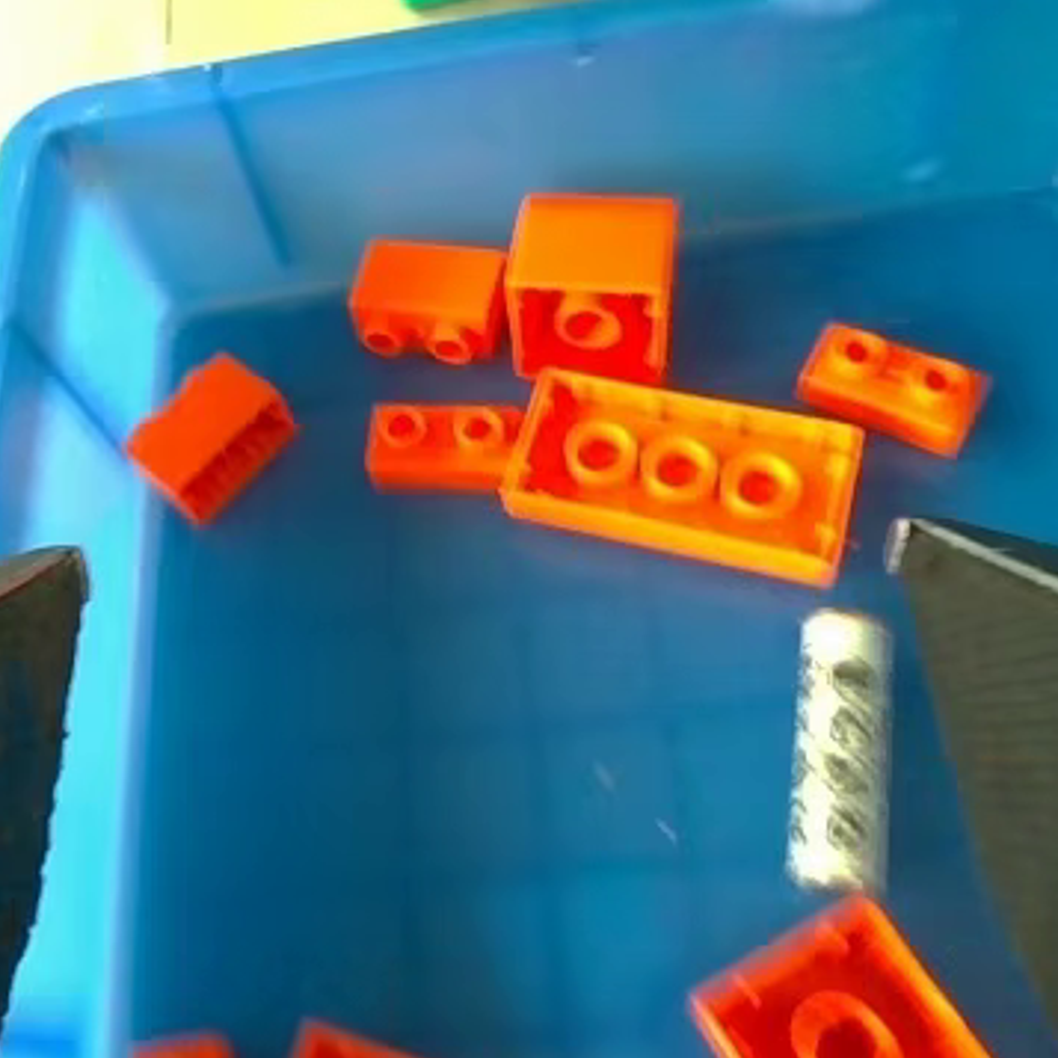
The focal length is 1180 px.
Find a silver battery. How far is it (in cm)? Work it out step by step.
Location: (840, 783)
Opposite edges: (834, 886), (851, 614)
Size in pixels = sqrt((851 - 834)^2 + (886 - 614)^2) = 273 px
True size ≈ 4.5 cm
Depth = focal length * true size / size in pixels = 1180 * 4.5 / 273 = 19.5 cm
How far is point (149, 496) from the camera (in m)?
0.24
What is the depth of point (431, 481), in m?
0.23
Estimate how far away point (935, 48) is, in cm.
21.0
